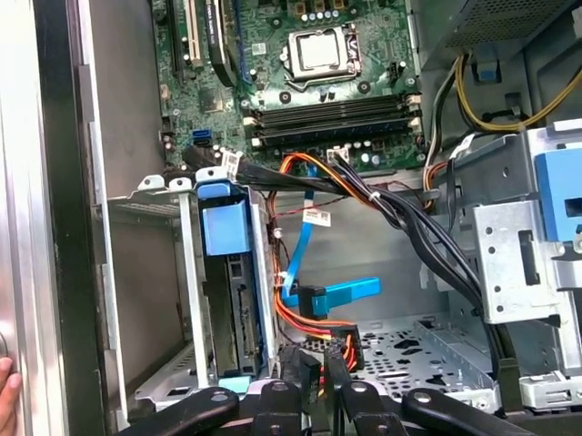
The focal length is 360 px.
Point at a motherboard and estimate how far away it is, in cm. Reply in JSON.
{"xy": [267, 79], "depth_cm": 34.1}
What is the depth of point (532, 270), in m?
0.18
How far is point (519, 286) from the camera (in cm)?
18.2
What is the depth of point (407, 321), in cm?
33.9
